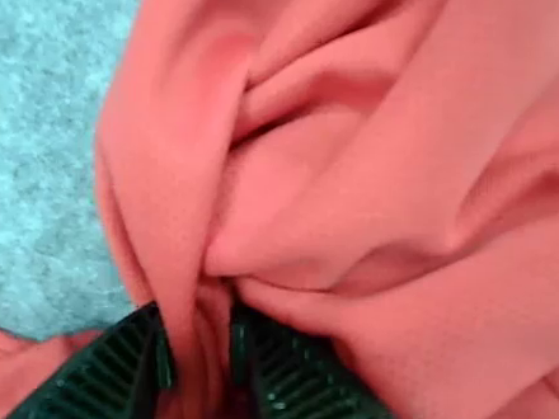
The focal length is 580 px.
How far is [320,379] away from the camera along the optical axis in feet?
0.32

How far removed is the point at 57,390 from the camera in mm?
92

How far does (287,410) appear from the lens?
0.09m

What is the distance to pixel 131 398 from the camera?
0.09m
